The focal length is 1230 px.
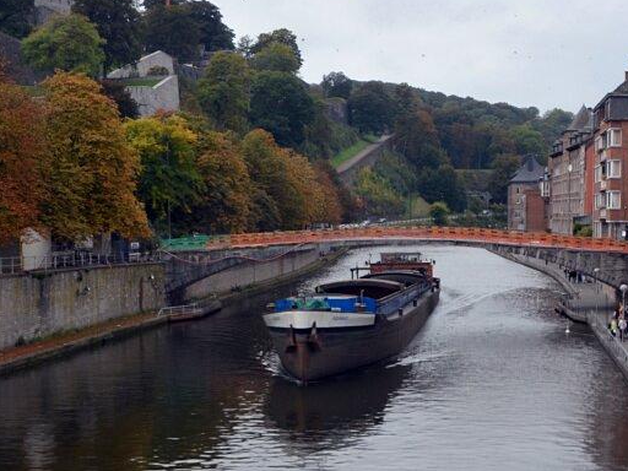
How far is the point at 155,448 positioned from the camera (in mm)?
40548

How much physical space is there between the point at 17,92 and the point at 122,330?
15.3 meters

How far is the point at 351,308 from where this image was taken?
201ft

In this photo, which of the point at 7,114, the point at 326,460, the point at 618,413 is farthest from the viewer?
the point at 7,114

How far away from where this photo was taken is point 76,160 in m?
74.9

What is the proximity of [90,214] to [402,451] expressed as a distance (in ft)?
132

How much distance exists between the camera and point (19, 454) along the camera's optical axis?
39.1m

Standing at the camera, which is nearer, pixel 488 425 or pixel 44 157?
pixel 488 425

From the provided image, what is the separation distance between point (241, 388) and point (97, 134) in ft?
86.9

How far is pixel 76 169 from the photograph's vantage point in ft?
241

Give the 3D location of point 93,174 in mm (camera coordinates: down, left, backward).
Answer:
(-3761, 13579, -75416)

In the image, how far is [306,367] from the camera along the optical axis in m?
56.5

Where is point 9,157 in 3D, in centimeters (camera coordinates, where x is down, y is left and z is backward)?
(-408, 1585, -6329)

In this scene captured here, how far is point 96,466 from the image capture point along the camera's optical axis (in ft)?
124

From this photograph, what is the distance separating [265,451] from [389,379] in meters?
18.5

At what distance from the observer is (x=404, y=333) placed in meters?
71.0

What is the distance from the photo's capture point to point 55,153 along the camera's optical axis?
7361 centimetres

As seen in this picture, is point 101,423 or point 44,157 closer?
point 101,423

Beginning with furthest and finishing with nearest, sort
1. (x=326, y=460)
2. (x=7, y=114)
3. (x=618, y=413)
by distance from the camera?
(x=7, y=114) → (x=618, y=413) → (x=326, y=460)

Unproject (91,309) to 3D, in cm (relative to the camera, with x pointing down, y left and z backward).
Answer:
(453, 1363, -7451)

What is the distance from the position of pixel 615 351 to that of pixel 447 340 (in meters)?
13.6

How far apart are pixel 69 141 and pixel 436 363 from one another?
26.8 meters
